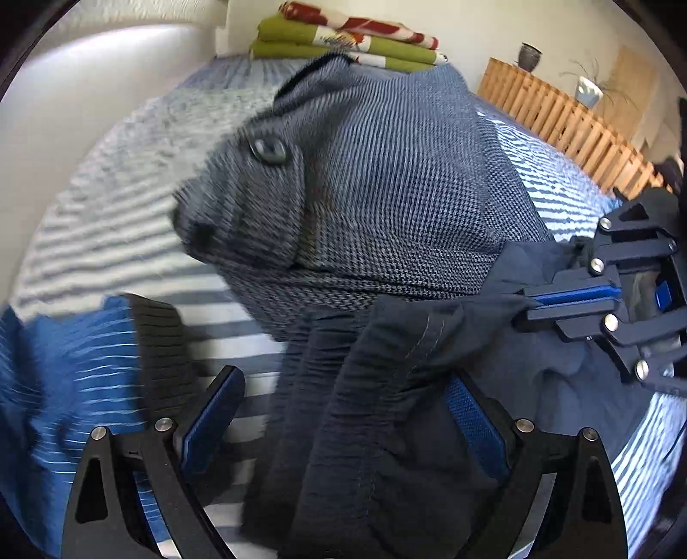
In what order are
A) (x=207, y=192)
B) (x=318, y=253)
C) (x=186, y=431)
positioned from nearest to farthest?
1. (x=186, y=431)
2. (x=207, y=192)
3. (x=318, y=253)

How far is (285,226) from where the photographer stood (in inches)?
4.38

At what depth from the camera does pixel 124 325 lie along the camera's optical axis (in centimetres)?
8.6

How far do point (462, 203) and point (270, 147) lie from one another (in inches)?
4.32

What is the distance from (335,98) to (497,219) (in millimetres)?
146

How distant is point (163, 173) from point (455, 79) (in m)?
0.315

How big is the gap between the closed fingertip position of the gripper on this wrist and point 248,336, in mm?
56

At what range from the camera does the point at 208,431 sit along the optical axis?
7.1 cm

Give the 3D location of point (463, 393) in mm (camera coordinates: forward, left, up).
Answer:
(90, -46, -40)

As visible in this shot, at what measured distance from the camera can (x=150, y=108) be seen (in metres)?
0.352

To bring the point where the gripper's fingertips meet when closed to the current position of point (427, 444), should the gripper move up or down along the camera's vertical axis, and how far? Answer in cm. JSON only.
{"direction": "down", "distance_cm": 3.2}

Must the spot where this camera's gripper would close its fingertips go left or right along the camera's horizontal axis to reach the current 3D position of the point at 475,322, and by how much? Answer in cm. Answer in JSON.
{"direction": "right", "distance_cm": 5.8}

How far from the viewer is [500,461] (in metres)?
0.055

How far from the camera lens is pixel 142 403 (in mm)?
80

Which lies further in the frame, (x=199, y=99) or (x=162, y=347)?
(x=199, y=99)

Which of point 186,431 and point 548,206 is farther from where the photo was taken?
point 548,206

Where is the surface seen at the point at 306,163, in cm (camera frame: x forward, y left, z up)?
(13.0, 2.0, 6.7)

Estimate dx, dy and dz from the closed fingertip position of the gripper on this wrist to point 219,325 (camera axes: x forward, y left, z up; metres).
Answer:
(0.014, 0.074, 0.013)

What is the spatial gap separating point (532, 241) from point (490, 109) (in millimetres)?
1106

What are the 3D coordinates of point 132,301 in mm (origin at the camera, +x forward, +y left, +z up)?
(92, 96, -5)

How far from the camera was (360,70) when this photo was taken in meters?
0.755

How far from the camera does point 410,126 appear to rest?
0.498 ft

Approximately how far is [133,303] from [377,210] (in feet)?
0.432

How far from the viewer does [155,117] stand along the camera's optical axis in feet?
1.049

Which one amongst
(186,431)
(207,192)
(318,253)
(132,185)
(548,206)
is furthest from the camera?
(548,206)

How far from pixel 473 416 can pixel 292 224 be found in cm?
10.7

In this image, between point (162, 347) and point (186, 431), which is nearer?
point (186, 431)
